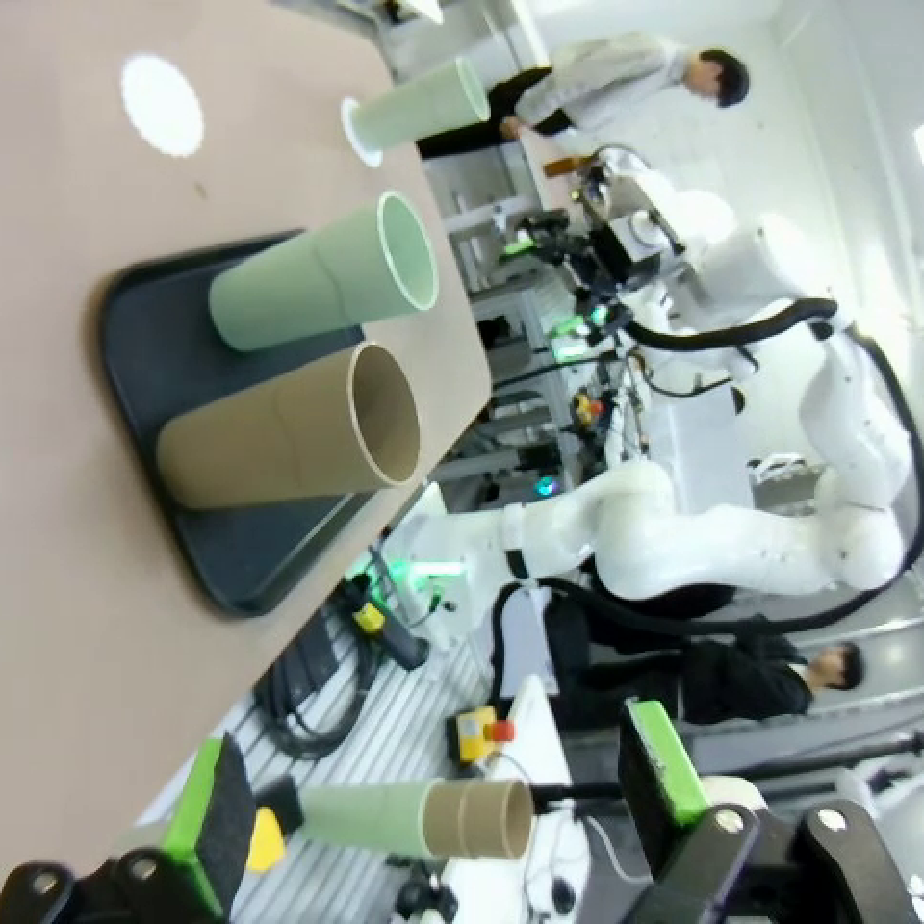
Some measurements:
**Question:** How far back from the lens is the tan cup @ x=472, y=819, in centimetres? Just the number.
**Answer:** 64.7

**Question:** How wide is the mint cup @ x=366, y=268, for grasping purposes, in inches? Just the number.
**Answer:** 2.7

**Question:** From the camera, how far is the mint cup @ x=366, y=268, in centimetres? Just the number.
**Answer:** 42.2

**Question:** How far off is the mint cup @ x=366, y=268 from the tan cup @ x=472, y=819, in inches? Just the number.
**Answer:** 20.7

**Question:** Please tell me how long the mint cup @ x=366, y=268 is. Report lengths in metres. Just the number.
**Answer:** 0.165

